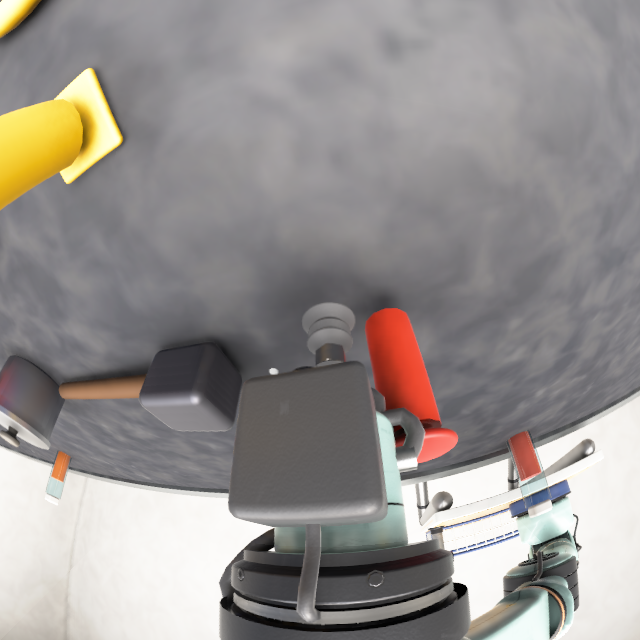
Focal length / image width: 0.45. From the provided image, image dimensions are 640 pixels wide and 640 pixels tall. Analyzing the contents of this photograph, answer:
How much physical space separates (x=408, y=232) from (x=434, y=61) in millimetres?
88

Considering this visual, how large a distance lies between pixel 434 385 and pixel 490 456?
354mm

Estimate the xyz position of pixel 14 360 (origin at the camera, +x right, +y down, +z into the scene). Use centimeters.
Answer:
(-35.9, 4.8, 20.0)

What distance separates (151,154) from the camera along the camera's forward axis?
104 millimetres

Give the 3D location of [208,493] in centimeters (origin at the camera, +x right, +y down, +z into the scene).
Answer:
(-25.4, 39.5, 54.2)

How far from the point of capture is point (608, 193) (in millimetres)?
109

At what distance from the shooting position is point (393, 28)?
0.071m

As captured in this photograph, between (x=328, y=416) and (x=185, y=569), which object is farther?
(x=185, y=569)

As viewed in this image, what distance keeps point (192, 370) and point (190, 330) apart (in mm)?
32

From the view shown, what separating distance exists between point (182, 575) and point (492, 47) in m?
3.847

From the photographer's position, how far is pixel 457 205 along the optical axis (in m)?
0.129

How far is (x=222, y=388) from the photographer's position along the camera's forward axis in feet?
0.594

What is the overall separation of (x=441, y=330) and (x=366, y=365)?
0.063 metres

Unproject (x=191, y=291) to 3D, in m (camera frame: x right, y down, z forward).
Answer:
(-0.078, -0.017, 0.163)

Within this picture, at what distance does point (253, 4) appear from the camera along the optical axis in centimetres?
6.2

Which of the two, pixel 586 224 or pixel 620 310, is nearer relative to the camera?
pixel 586 224

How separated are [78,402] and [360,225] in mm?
396

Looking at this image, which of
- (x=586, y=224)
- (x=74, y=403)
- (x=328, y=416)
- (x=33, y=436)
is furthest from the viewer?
(x=74, y=403)

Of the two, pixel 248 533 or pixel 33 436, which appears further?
pixel 248 533

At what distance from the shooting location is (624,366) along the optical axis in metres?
0.278

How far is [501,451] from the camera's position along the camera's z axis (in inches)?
17.23

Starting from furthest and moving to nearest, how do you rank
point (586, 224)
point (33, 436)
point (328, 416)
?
point (33, 436)
point (586, 224)
point (328, 416)

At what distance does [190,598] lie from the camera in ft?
5.941
